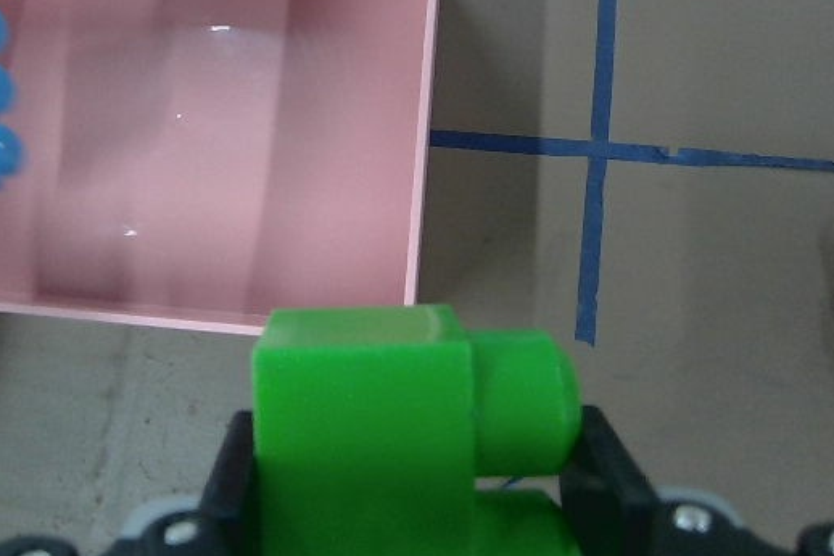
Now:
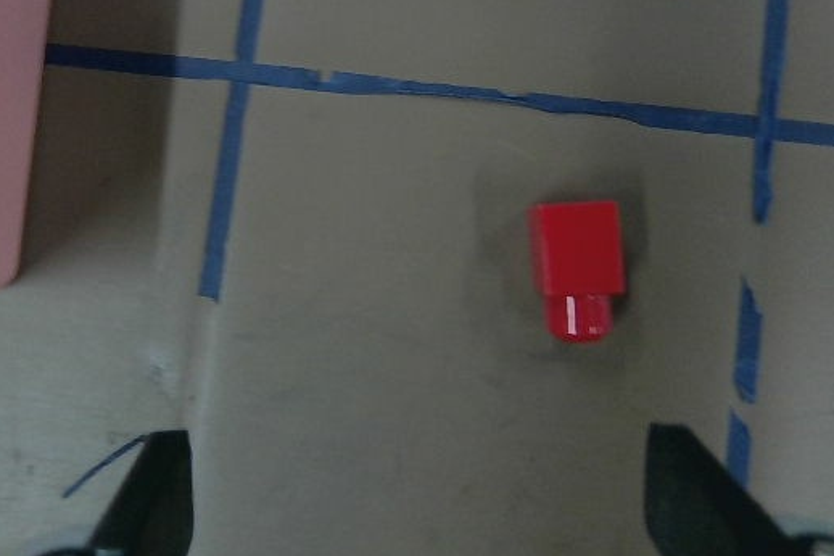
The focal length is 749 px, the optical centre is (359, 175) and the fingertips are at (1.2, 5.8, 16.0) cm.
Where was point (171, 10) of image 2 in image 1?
[532, 100]
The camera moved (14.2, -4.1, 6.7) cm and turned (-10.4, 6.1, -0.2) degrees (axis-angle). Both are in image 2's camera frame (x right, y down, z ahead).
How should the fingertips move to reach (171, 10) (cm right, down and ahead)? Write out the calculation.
Same point in image 1: (532, 100)
Lens distortion: small
With the camera's turn undone = (532, 100) rotated by (10.4, -6.1, 0.2) degrees = (455, -38)
Shift in x = 455 − 171 = 284 px
Pixels from centre = 455 − 359 = 96 px
Depth = (focal length × move right − pixels from centre × move ahead) ÷ shift = (749 × 14.2 − 96 × 6.7) ÷ 284 = (10635.8 − 643.2) ÷ 284 = 9992.6 ÷ 284 = 35.2 cm
Right of the camera = (x − centre x) × depth ÷ focal length = (171 − 359) × 35.2 ÷ 749 = -8.8 cm
Down from the camera = (y − centre y) × depth ÷ focal length = (10 − 175) × 35.2 ÷ 749 = -7.8 cm
From the fingertips = (right, down, depth) − fingertips = (-8.8, -7.8, 35.2) − (1.2, 5.8, 16.0) = (-10.0, -13.6, 19.2) cm
Would closing now pinch that exact spot? no
